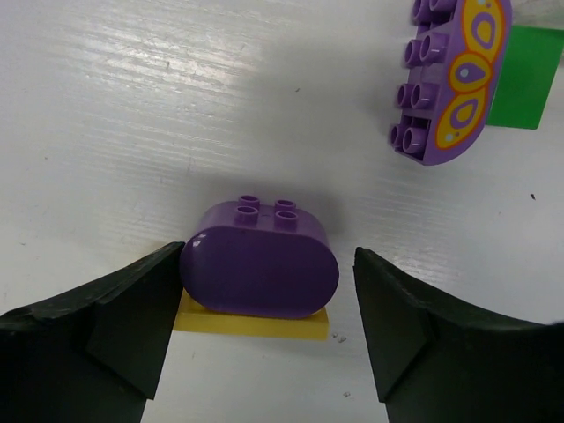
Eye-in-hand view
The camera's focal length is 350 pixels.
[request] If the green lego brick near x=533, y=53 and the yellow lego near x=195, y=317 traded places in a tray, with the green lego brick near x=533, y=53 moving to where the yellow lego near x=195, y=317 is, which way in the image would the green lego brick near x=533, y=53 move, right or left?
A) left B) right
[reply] A)
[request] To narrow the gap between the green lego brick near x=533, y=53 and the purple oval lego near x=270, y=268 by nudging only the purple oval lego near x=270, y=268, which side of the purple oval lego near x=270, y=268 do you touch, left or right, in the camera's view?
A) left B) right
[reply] A)
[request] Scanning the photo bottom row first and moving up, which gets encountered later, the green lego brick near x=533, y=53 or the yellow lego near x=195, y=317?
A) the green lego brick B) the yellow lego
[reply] A)
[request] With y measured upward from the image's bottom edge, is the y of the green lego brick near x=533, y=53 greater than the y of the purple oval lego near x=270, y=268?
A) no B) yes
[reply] B)
